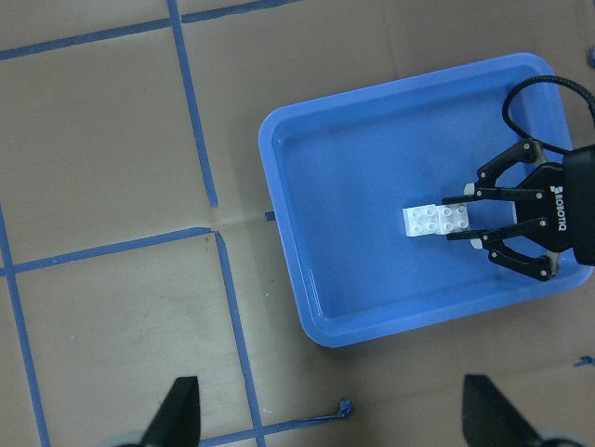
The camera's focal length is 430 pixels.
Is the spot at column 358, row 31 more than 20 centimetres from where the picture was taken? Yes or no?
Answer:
Yes
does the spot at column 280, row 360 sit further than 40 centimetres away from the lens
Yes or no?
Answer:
Yes
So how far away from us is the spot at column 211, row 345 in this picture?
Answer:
About 49.4 centimetres from the camera.
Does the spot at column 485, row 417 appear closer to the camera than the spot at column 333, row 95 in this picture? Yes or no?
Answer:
Yes
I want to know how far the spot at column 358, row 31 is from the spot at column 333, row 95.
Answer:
That's roughly 9.6 centimetres.
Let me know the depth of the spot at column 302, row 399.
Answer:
It's about 49.6 centimetres away.
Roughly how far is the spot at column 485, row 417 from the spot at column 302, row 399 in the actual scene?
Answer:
I'd say 40.0 centimetres.
